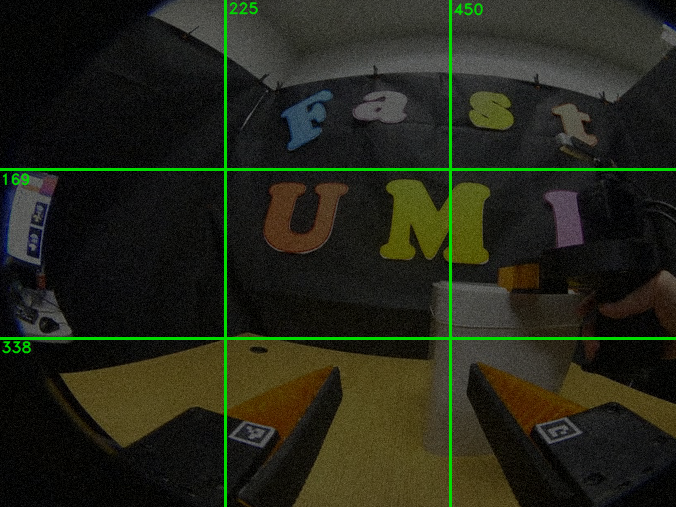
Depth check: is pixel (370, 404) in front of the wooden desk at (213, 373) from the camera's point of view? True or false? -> true
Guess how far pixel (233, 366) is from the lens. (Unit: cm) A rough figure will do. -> Estimated at 58 cm.
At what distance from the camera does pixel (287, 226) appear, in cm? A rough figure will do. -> It's about 96 cm away.
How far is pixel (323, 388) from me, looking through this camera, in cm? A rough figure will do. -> Its depth is about 12 cm.
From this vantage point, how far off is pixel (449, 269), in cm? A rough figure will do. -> 77 cm from the camera.
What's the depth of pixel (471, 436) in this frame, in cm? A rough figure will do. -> Roughly 23 cm.
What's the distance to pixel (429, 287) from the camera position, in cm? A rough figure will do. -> Depth: 78 cm.
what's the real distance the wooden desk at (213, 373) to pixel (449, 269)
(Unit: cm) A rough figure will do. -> Looks like 76 cm.
